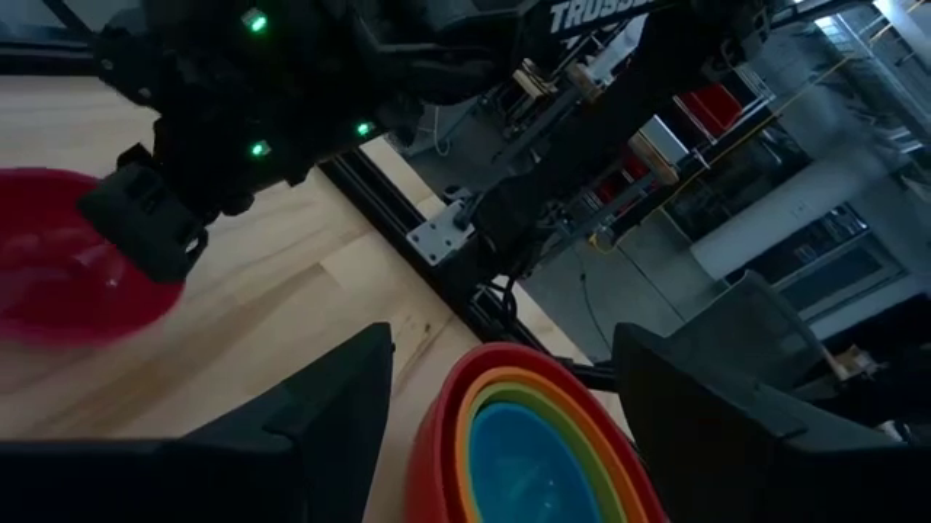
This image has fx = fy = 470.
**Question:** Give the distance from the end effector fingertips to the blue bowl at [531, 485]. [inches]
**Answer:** 13.8

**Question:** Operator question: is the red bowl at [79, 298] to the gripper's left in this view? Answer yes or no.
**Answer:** Yes.

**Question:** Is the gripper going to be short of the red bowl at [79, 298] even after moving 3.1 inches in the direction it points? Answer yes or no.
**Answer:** Yes.

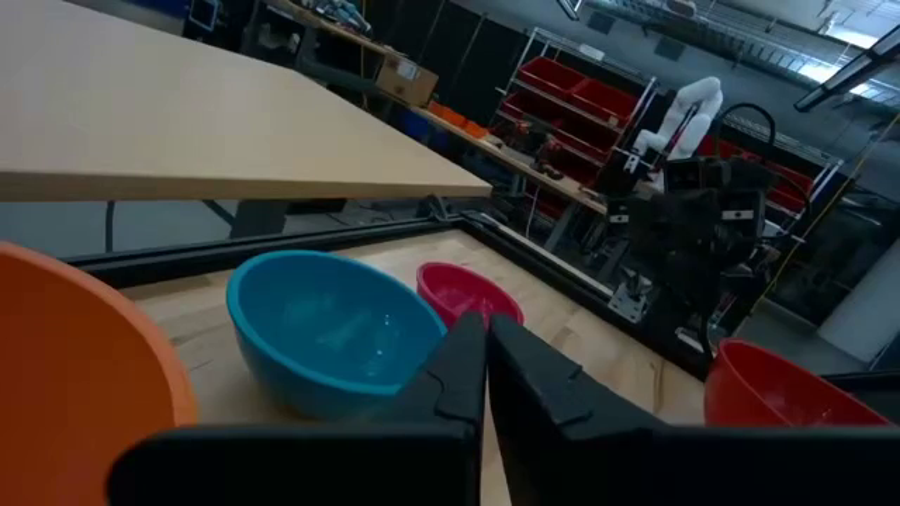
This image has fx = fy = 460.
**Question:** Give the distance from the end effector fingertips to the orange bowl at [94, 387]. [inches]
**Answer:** 6.7

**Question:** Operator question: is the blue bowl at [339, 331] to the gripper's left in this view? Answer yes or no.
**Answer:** Yes.

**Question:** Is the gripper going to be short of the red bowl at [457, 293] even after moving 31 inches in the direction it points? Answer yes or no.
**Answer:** No.

